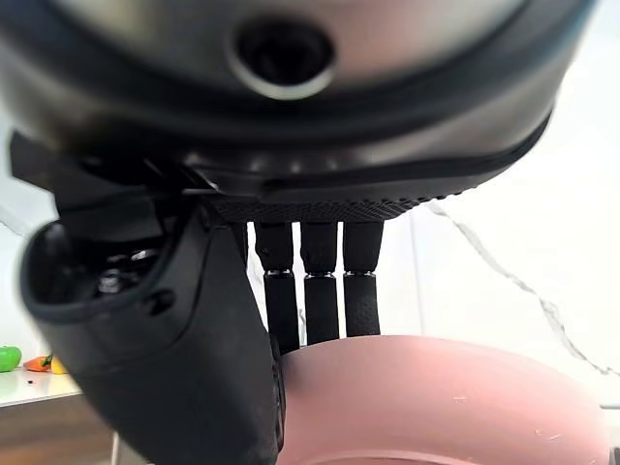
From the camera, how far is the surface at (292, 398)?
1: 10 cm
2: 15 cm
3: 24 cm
1
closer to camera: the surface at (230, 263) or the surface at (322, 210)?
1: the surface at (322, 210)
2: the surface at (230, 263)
2
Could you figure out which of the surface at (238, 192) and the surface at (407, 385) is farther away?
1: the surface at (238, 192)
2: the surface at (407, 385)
2
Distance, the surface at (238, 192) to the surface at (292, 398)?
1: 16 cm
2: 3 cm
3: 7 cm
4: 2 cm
3
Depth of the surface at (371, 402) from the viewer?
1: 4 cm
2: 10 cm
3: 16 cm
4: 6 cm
2
